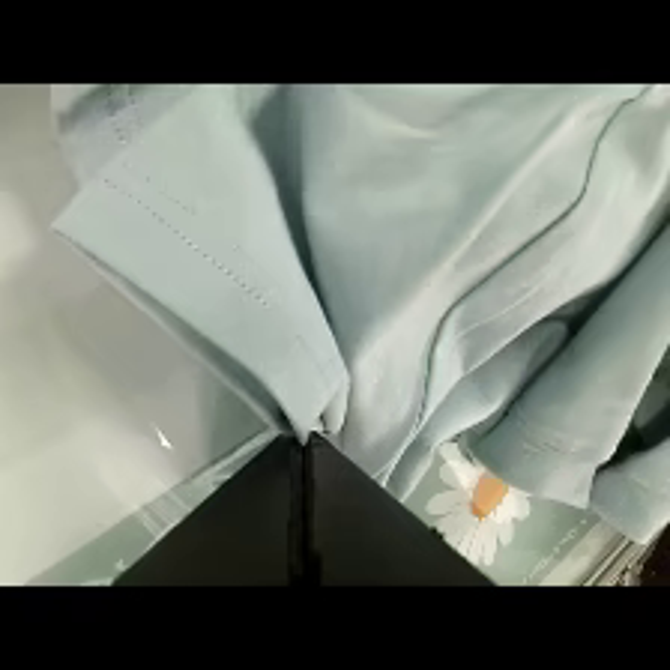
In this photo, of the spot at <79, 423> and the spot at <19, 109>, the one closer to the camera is the spot at <19, 109>.
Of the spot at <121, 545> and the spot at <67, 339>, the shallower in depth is the spot at <67, 339>.
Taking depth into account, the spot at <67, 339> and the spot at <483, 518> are twenty-eight centimetres apart.
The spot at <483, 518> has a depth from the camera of forty centimetres.
